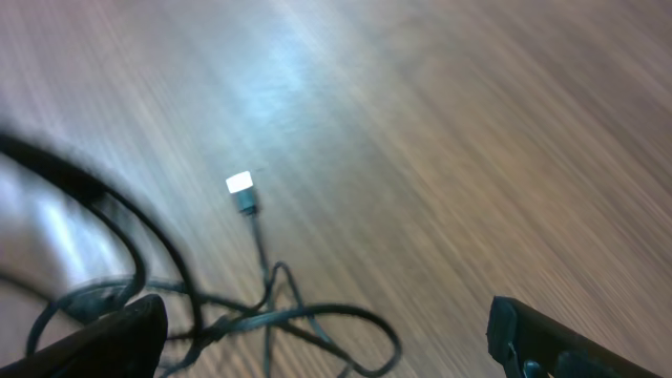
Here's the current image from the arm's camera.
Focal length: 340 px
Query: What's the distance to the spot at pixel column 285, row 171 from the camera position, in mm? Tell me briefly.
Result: Somewhere near 267 mm.
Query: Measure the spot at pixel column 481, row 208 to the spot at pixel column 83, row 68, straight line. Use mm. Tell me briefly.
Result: 353 mm
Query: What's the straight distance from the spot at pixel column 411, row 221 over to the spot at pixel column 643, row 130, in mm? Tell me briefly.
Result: They're about 201 mm apart.
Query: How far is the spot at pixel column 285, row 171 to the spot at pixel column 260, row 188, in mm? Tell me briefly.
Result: The distance is about 23 mm.
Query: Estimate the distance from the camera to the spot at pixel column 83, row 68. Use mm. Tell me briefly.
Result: Estimated at 294 mm.
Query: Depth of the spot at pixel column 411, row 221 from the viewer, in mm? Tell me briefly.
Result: Looks like 256 mm.
